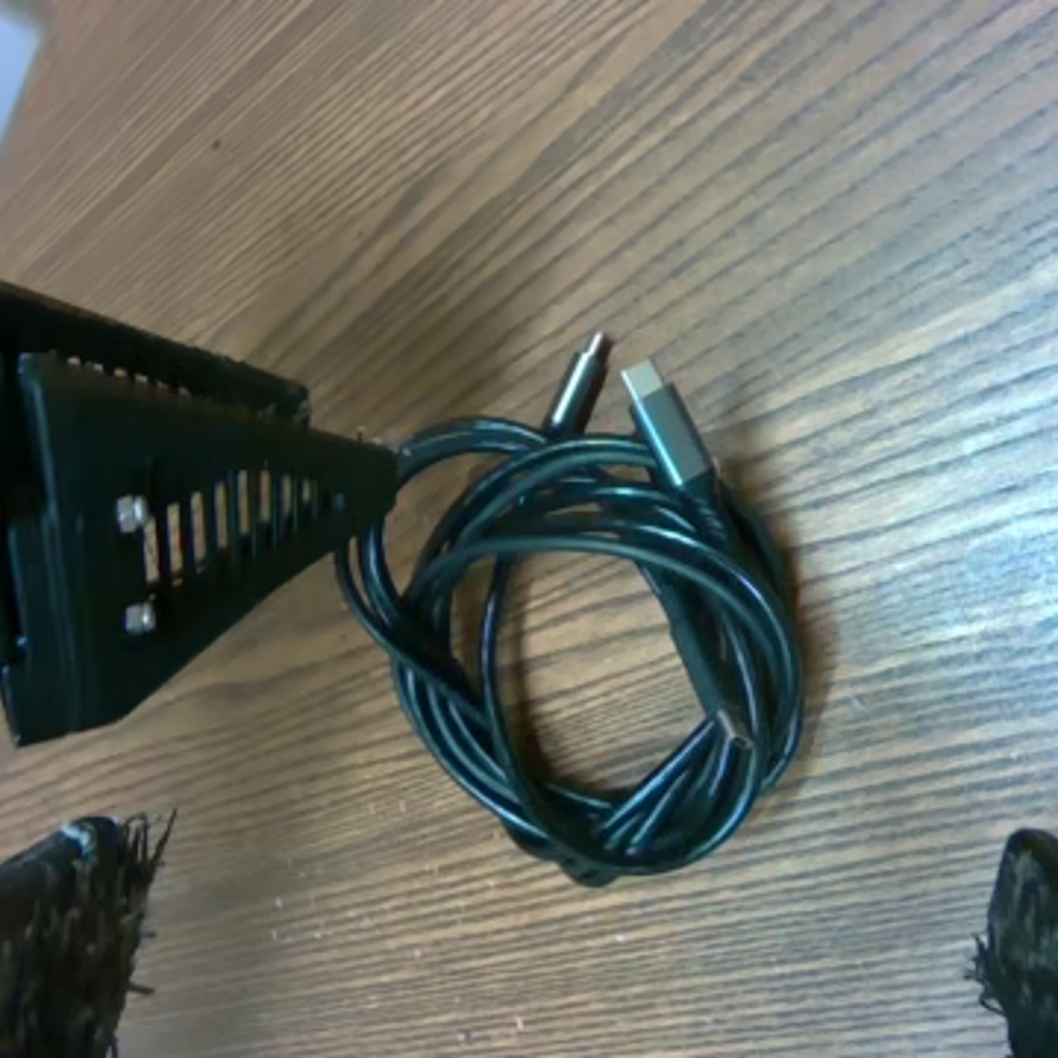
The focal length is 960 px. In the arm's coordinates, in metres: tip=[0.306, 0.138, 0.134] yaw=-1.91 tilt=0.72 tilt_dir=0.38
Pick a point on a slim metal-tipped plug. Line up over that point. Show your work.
Slim metal-tipped plug: at (662, 415)
Going straight down, the gripper lands at: (893, 727)
Error right in the image ≈ -0.045 m
Error up in the image ≈ 0.072 m
Image right, in the arm's axes = (cos(yaw), sin(yaw)) = (cos(-1.91), sin(-1.91)) = (-0.333, -0.943)
Image up, in the arm's axes = (-sin(yaw), cos(yaw)) = (0.943, -0.333)
Move = error right × image right + error up × image up = -0.045 × (-0.333, -0.943) + 0.072 × (0.943, -0.333) = (0.083, 0.018) m
New position = tip + move = (0.306, 0.138) + (0.083, 0.018) = (0.389, 0.156) m
Distance to move = √(0.083² + 0.018²) = 0.085 m
Already lined up (within 0.02 m)? 0.085 ≥ 0.02, so no
